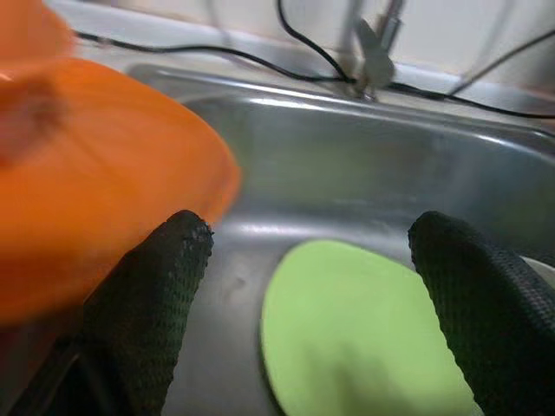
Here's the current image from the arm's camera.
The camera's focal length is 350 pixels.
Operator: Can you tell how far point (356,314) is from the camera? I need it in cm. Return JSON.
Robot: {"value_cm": 36.9}
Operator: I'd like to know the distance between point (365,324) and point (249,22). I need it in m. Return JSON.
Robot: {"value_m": 0.365}
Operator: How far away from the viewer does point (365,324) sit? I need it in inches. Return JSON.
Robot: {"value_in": 14.3}
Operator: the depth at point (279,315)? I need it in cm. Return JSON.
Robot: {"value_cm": 34.3}
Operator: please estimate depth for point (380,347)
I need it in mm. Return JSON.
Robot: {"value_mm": 346}
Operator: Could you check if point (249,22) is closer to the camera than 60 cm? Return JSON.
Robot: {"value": true}
